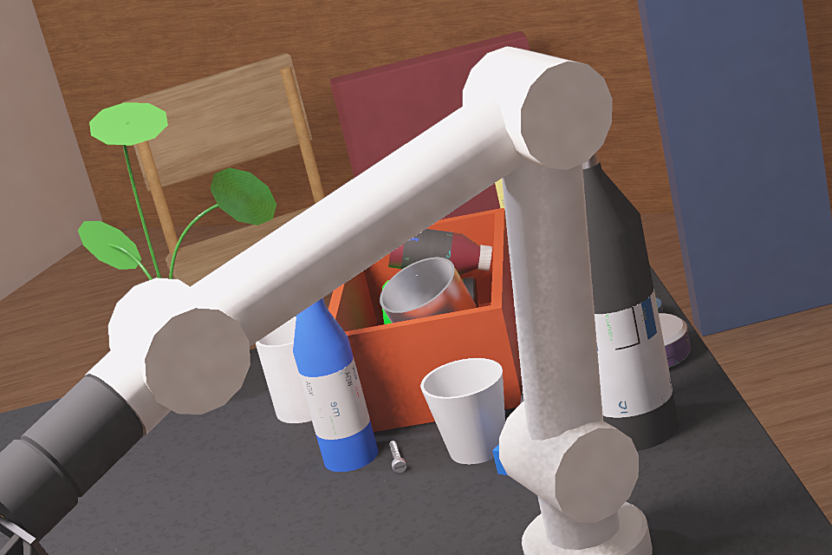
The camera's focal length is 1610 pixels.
Taking depth into account, the point at (x=498, y=294) and the bottle seen at (x=627, y=316) are 0.2 m apart.
Taking depth into account, the bolt seen at (x=397, y=460) and the point at (x=71, y=42) are 4.0 m apart.
Taking depth into account, the point at (x=107, y=478) and the cup seen at (x=469, y=414) are 0.5 m apart.
Taking depth into account, the point at (x=563, y=253) and the point at (x=200, y=257) are 2.6 m apart.
Taking depth into account, the point at (x=163, y=103) and the point at (x=450, y=433) are 2.3 m apart.
In the depth comparison of the bolt seen at (x=397, y=460) and the point at (x=200, y=257), the closer one is the bolt seen at (x=397, y=460).
From the lens, the bottle seen at (x=627, y=316) is about 1.6 m away.
